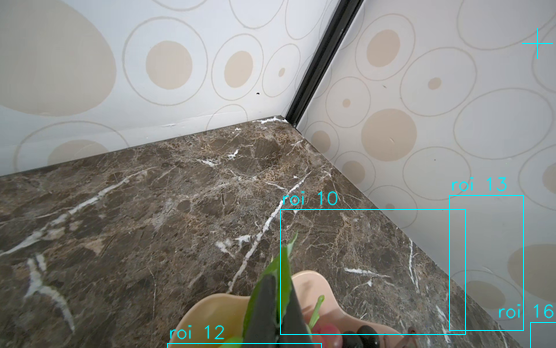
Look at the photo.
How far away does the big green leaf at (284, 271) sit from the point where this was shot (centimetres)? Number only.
8.9
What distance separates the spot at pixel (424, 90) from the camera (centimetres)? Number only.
35.6
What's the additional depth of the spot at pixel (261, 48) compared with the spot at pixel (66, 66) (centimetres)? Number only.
14.2
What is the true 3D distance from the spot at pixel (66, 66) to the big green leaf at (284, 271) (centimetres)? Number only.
26.5
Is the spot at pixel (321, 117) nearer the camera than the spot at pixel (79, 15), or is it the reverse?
spot at pixel (79, 15)
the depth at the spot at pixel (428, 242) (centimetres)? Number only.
42.7
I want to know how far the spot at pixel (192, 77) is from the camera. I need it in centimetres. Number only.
28.0
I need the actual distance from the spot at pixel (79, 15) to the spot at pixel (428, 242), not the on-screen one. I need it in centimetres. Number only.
63.2
